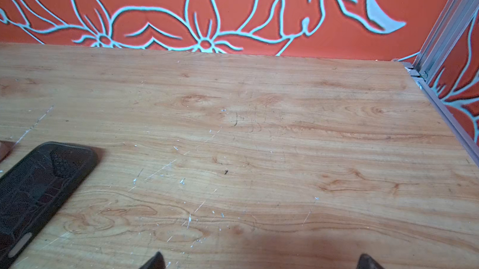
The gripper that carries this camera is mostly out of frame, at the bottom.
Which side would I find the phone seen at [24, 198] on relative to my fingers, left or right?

Left, judging by the image.

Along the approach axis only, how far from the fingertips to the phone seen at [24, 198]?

0.093 m ahead.

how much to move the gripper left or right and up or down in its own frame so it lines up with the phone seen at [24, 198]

The gripper should go 0.225 m left and 0.037 m down.

